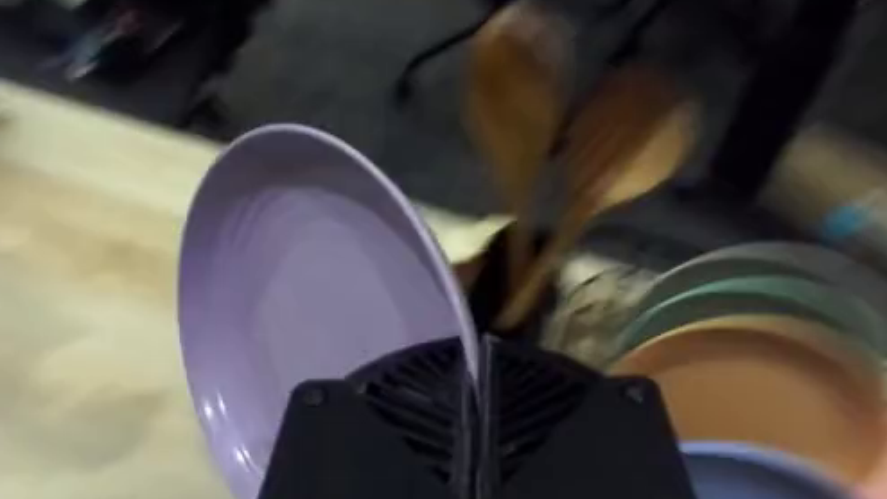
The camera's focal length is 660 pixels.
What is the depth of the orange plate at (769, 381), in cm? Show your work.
True size ≈ 15.0 cm
Edge pixels: (632, 352), (882, 415)
Apparent size = √((882 - 632)² + (415 - 352)²) = 258 px
Depth = focal length · true size / apparent size = 660 · 15.0 / 258 = 38.4 cm
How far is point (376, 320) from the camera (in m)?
0.220
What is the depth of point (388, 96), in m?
2.147
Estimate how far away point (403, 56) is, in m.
2.275
